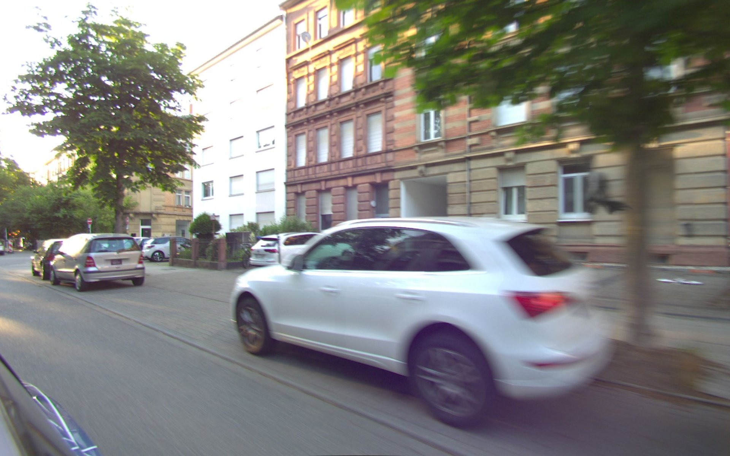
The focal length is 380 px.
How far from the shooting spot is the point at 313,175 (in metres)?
22.0

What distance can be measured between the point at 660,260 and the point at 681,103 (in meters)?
1.61

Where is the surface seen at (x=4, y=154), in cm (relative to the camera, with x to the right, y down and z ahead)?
(-5483, -1091, 5859)

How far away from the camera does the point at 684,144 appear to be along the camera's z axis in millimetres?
11148

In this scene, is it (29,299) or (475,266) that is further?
(29,299)

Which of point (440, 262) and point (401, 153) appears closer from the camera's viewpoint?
point (440, 262)

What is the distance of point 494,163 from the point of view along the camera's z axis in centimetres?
1485

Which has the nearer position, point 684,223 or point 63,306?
point 63,306

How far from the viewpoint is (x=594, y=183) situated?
42.5 ft

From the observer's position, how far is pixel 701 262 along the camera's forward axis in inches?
424

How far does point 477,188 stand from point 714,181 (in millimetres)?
7016

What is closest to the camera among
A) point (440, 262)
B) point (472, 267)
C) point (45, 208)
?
point (472, 267)

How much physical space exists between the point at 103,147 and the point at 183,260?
5.74m

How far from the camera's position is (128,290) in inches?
426

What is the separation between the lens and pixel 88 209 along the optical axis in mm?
41806

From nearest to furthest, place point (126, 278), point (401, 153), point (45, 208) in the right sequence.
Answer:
point (126, 278), point (401, 153), point (45, 208)

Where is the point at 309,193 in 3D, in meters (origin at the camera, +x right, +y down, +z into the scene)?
(-2.91, -1.87, 22.21)

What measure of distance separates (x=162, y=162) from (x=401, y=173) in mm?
10684

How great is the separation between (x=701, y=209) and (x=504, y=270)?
39.0 ft

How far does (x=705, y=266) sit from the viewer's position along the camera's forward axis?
10.8 m

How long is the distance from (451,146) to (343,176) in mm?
6224

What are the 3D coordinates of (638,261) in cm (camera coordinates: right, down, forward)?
(297, 36, 404)

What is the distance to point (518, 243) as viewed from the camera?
295 centimetres
